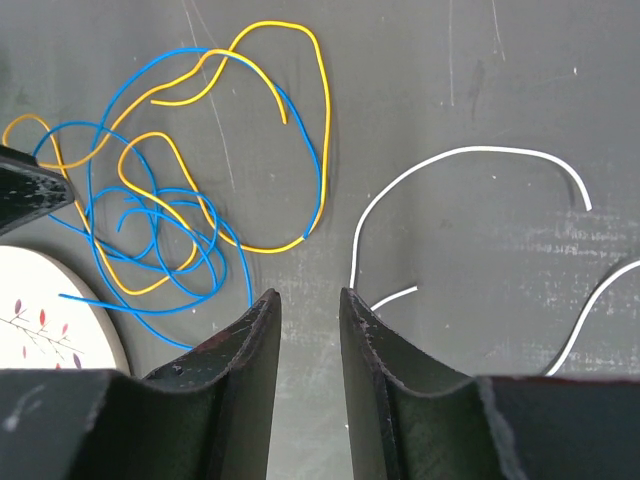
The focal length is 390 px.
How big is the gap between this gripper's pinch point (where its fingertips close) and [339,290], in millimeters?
57

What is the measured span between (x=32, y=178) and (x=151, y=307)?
0.353 feet

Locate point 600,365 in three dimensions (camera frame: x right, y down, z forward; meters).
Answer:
(0.119, 0.052, 0.164)

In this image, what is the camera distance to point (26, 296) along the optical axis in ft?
0.918

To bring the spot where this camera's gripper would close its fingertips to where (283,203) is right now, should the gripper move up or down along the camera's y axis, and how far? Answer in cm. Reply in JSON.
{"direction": "up", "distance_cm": 4.2}

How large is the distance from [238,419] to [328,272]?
14.4 centimetres

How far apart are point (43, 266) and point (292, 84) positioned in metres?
0.211

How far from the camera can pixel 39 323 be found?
277 mm

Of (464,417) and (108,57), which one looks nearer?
(464,417)

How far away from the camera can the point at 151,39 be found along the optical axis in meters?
0.238

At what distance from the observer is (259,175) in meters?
0.217

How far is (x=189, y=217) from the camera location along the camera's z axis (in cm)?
23.5

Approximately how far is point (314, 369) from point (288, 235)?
74 millimetres

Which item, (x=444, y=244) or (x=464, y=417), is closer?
(x=464, y=417)

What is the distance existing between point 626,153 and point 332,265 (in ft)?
0.445

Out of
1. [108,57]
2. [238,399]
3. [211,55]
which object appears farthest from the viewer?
[108,57]

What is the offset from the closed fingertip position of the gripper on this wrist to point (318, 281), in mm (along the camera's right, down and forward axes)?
(3, 0, 59)

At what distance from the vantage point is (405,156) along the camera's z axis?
0.188m

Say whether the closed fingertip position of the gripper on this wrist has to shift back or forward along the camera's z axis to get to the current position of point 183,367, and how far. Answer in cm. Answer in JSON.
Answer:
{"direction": "back", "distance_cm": 7.3}

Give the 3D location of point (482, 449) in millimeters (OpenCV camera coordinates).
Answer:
(14, 17, 33)

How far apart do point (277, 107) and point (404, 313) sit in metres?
0.127

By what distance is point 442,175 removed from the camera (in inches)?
7.18

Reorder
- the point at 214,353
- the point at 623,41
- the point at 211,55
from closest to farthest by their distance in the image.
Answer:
the point at 214,353
the point at 623,41
the point at 211,55

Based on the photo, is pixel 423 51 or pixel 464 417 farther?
pixel 423 51

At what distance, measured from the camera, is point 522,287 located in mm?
173

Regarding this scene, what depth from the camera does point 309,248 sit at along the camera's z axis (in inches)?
8.20

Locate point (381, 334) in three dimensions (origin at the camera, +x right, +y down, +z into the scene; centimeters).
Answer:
(1.5, 2.3, 9.9)
